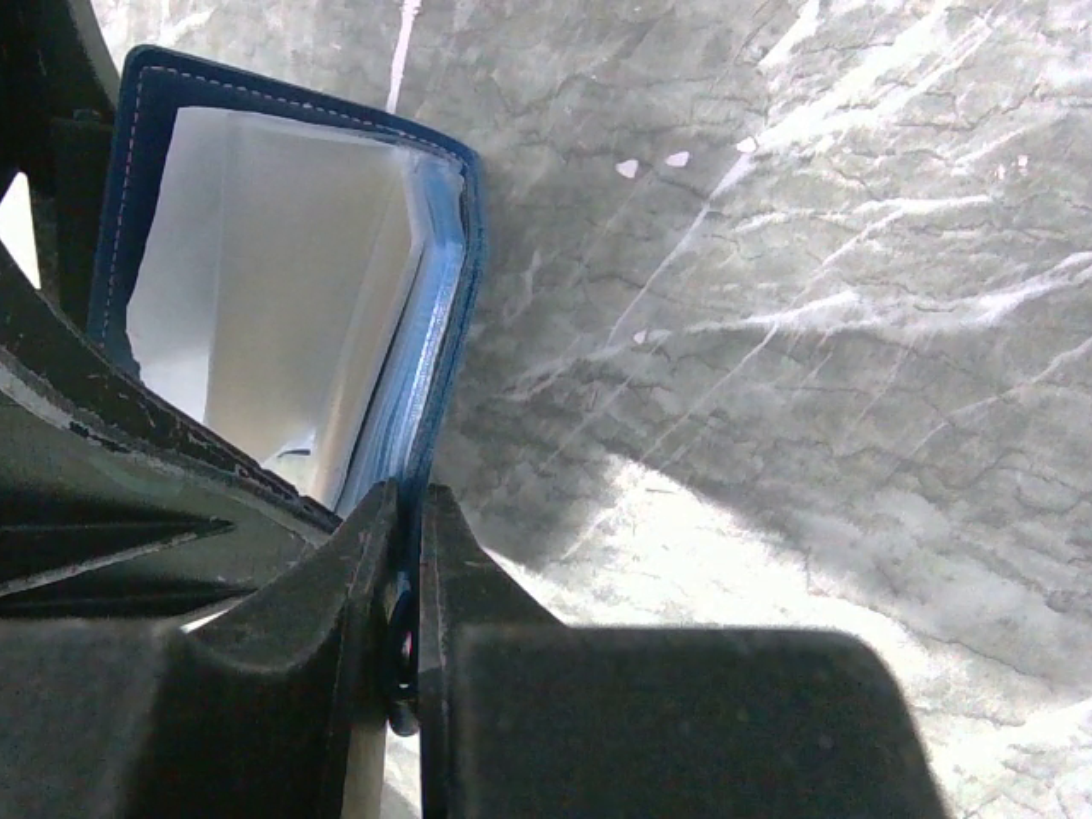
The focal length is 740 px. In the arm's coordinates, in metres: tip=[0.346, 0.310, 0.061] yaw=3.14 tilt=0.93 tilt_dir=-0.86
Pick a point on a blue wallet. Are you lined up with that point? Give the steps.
Blue wallet: at (173, 81)
Where the gripper would land, going straight down: (541, 451)
Offset right in the picture ≈ -0.046 m
Offset up in the picture ≈ 0.083 m
Picture right, in the arm's axes = (cos(yaw), sin(yaw)) = (cos(3.14), sin(3.14)) = (-1.000, 0.002)
Picture up, in the arm's axes = (-sin(yaw), cos(yaw)) = (-0.002, -1.000)
Move = offset right × picture right + offset up × picture up = -0.046 × (-1.000, 0.002) + 0.083 × (-0.002, -1.000) = (0.046, -0.083) m
Goal = tip + move = (0.346, 0.310) + (0.046, -0.083) = (0.392, 0.227) m
Length of the move = √(0.046² + (-0.083)²) = 0.095 m
Lined up (within 0.02 m)? 0.095 ≥ 0.02, so no
